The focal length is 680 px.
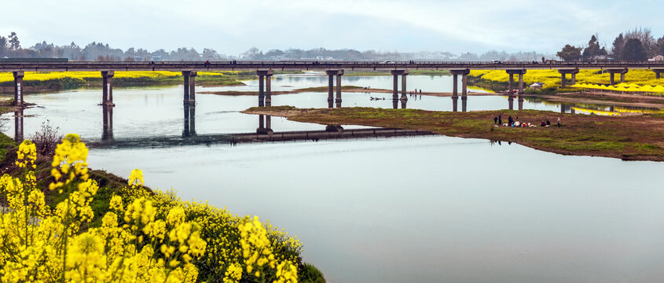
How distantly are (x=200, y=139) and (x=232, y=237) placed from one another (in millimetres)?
42392

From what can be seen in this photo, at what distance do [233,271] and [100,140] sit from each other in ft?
192

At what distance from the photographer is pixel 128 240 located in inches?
699

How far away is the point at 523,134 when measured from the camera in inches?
2825

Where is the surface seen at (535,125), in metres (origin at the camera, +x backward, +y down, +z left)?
(-77.81, -1.85, -23.40)

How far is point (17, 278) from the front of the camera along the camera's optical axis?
11695 millimetres

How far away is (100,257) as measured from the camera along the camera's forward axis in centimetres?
1234

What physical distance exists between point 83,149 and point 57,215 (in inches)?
339

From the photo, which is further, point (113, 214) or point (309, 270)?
point (309, 270)

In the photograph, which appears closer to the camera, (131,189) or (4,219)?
(4,219)

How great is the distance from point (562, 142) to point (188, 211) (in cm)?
4365

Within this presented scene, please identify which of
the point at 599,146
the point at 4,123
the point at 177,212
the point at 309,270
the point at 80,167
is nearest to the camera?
the point at 80,167

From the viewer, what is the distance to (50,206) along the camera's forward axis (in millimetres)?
37688

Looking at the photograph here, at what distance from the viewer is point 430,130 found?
78812mm

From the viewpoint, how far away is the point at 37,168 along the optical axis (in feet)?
151

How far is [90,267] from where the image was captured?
1193 cm

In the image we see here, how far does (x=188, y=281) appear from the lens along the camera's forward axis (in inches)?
600

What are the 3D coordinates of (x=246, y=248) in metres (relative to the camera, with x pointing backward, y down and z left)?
(-11.80, 1.86, 1.49)

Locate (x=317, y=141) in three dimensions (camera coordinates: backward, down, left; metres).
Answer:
(-69.19, 0.04, 1.53)

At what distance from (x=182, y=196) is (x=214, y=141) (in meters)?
26.2

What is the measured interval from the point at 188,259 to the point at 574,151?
2144 inches

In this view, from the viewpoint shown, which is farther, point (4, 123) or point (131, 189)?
point (4, 123)

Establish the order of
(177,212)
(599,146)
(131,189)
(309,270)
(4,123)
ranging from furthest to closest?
(4,123) > (599,146) > (131,189) > (309,270) > (177,212)
